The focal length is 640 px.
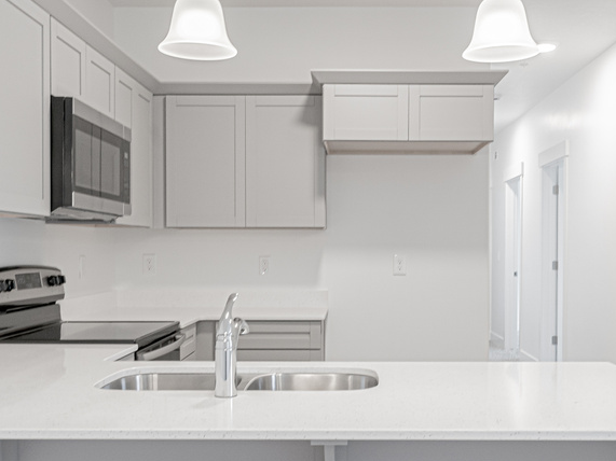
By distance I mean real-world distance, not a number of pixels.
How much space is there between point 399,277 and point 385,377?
2170 mm

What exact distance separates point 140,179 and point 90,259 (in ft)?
1.83

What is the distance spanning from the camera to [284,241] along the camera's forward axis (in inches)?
159

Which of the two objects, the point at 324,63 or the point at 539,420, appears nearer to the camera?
the point at 539,420

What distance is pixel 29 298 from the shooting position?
2.94m

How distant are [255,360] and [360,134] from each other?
4.57 ft

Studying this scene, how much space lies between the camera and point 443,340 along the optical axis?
3.92m

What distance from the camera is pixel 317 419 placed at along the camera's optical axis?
1406mm

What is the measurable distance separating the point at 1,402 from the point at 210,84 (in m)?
2.51

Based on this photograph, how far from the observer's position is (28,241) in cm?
312

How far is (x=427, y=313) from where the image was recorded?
394 cm

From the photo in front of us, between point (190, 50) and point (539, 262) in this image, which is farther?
point (539, 262)

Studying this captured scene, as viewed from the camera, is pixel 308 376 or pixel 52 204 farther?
pixel 52 204

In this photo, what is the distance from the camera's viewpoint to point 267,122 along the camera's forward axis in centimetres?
380

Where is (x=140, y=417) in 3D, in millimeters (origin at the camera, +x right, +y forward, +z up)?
(-368, 1434, -415)

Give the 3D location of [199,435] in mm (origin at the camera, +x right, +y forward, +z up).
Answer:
(-225, 1337, -427)

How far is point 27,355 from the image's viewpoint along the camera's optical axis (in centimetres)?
230

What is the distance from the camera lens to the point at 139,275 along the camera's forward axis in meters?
4.09

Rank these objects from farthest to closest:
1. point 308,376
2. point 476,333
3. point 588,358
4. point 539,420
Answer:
point 588,358, point 476,333, point 308,376, point 539,420

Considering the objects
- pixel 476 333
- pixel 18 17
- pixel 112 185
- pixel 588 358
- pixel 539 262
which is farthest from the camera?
pixel 539 262

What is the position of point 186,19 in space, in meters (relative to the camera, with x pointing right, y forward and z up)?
(-0.35, 1.89, 0.60)

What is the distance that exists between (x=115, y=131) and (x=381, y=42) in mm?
1792

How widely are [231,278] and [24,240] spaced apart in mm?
1318
